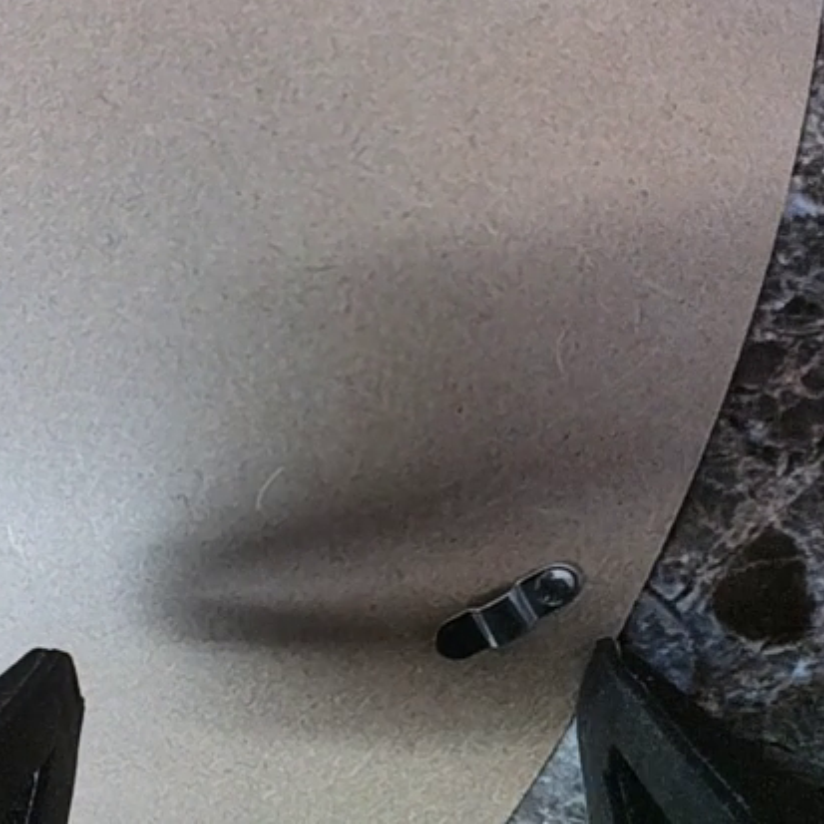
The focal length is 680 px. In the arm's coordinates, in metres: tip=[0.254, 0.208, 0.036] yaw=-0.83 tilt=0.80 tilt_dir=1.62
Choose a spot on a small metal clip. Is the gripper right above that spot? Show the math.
Small metal clip: at (497, 623)
Spot straight below the gripper: (377, 666)
Offset right in the picture: about 0.017 m
Offset up in the picture: about 0.010 m
Picture right, in the arm's axes = (cos(yaw), sin(yaw)) = (cos(-0.83), sin(-0.83)) = (0.675, -0.738)
Picture up, in the arm's axes = (-sin(yaw), cos(yaw)) = (0.738, 0.675)
Move = offset right * picture right + offset up * picture up = 0.017 * (0.675, -0.738) + 0.010 * (0.738, 0.675) = (0.019, -0.006) m
Goal = tip + move = (0.254, 0.208) + (0.019, -0.006) = (0.273, 0.202) m
Length of the move = sqrt(0.019^2 + (-0.006)^2) = 0.01992 m
Lined up (within 0.02 m)? 0.01992 < 0.02, so yes
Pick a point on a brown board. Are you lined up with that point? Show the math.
Brown board: at (236, 266)
Spot straight below the gripper: (377, 666)
Offset right in the picture: about -0.019 m
Offset up in the picture: about 0.066 m
Picture right, in the arm's axes = (cos(yaw), sin(yaw)) = (cos(-0.83), sin(-0.83)) = (0.675, -0.738)
Picture up, in the arm's axes = (-sin(yaw), cos(yaw)) = (0.738, 0.675)
Move = offset right * picture right + offset up * picture up = -0.019 * (0.675, -0.738) + 0.066 * (0.738, 0.675) = (0.036, 0.059) m
Goal = tip + move = (0.254, 0.208) + (0.036, 0.059) = (0.290, 0.267) m
Length of the move = sqrt(0.036^2 + 0.059^2) = 0.069 m
Lined up (within 0.02 m)? 0.069 >= 0.02, so no
